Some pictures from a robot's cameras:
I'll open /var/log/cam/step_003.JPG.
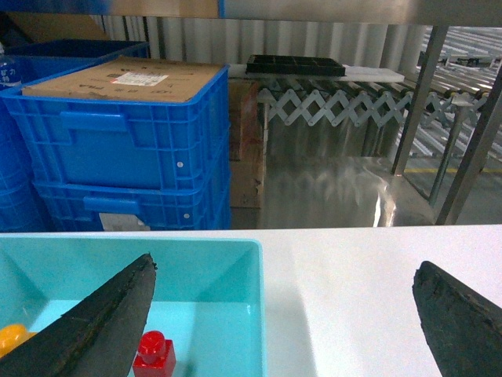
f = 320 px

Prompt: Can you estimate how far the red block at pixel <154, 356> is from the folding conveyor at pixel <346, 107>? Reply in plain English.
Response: The distance is about 53.0 inches.

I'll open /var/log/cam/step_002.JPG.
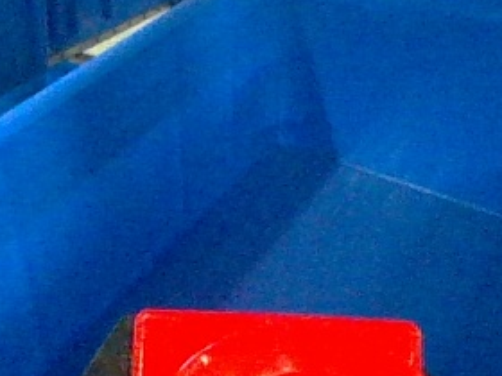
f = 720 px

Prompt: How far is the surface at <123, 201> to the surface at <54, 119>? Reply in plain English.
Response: Around 3.5 inches.

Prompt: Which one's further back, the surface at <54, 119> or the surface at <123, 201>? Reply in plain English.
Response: The surface at <123, 201>, it's more distant.

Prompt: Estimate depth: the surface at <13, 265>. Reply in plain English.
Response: 13.4 inches from the camera.

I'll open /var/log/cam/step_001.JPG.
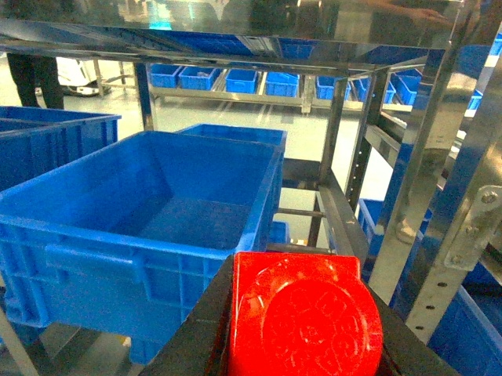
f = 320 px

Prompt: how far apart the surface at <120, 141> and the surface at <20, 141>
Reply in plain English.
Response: Around 11.6 inches, point to point.

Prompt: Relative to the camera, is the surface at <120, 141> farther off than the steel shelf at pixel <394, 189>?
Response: yes

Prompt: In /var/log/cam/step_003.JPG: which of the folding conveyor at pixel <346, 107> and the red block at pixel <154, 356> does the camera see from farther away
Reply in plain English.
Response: The folding conveyor, it's more distant.

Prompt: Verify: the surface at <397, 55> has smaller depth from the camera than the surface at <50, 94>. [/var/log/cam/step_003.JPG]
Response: no

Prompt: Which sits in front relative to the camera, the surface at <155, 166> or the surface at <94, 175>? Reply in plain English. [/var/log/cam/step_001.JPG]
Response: Should be the surface at <94, 175>.

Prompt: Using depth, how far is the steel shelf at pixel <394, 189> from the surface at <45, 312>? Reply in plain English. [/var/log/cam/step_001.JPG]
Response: About 17.8 inches, straight-line.

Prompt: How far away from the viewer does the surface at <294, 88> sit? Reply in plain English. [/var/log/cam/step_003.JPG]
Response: It's 55.7 inches away.

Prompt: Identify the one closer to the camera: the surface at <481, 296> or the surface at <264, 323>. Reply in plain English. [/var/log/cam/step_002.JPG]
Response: That would be the surface at <264, 323>.

